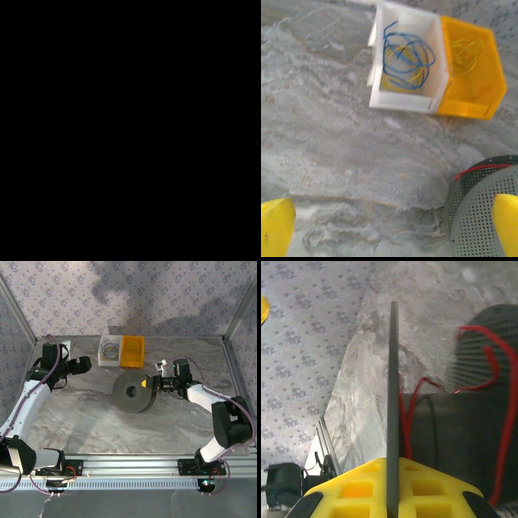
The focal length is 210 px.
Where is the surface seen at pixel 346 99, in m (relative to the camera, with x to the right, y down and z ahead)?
(-0.074, -0.050, 0.363)

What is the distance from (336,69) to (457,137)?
10.22 inches

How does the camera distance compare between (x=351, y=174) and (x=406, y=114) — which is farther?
(x=406, y=114)

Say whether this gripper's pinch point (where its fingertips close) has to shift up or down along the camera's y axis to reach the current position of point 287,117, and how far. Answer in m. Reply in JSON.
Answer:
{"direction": "up", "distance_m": 0.052}

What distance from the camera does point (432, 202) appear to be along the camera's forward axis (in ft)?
1.143

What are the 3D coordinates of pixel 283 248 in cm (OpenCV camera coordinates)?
(-4.4, 5.0, 8.6)

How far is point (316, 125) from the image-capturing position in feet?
1.090

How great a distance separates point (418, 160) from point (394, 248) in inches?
5.54

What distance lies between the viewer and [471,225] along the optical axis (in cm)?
26.2

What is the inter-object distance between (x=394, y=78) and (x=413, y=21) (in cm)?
12.1

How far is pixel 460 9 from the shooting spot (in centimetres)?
49.0

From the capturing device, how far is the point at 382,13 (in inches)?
13.75

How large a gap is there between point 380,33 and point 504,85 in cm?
24.0

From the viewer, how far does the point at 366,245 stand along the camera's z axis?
0.298 meters

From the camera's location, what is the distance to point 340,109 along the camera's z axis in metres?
0.354

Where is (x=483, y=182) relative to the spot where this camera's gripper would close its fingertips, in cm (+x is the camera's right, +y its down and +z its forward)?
(11.5, 3.1, 16.6)

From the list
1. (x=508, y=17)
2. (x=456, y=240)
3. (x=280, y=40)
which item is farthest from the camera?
(x=508, y=17)

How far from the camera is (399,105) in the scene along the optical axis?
35.2 cm

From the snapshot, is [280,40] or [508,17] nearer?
[280,40]

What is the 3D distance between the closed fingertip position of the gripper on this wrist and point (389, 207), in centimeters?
24.8

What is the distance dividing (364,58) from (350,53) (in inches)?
1.07

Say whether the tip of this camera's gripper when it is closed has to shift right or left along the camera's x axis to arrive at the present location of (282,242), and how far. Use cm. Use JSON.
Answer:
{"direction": "left", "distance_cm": 4.5}

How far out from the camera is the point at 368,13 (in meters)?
0.446

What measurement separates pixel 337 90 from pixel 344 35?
0.402 feet

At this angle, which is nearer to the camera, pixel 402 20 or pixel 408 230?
pixel 408 230

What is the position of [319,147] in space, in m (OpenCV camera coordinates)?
(-0.107, 0.028, 0.324)

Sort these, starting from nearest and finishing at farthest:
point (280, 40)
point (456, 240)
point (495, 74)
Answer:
point (456, 240) → point (280, 40) → point (495, 74)
